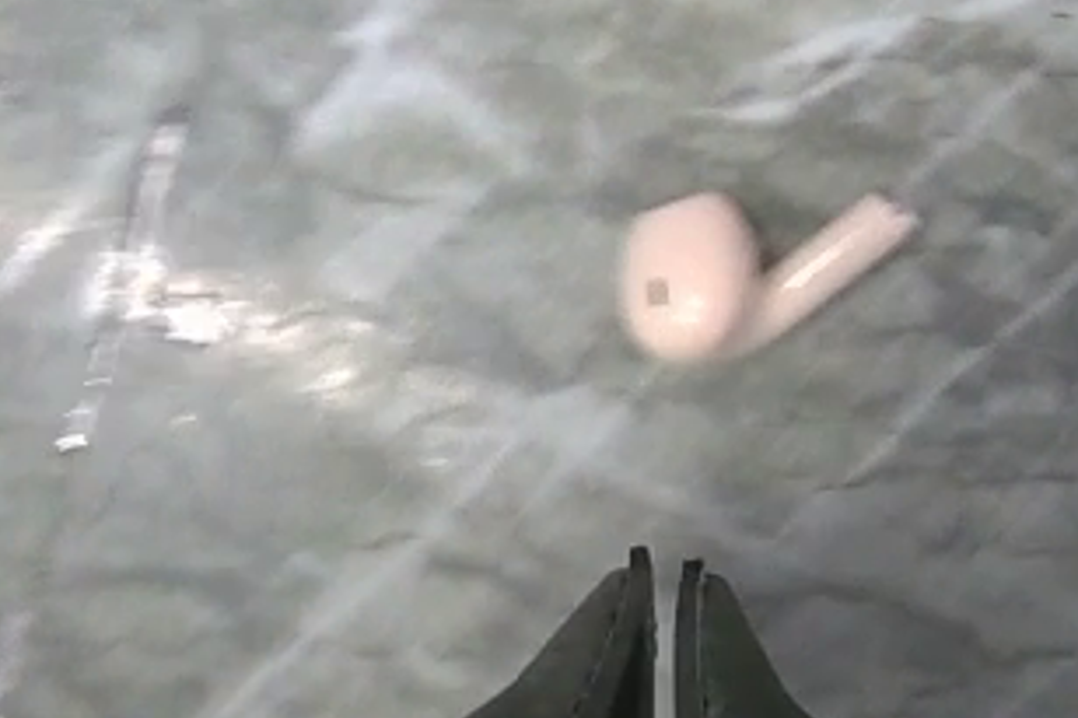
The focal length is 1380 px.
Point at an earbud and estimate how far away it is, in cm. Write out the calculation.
Position in the image: (698, 299)
Endpoints: (621, 276), (862, 276)
Size in pixels = 862 - 621 = 241 px
Physical size: about 2.6 cm
Depth = focal length * physical size / size in pixels = 1380 * 2.6 / 241 = 14.9 cm
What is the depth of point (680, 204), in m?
0.149
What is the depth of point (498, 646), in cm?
16.5
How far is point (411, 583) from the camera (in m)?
0.164
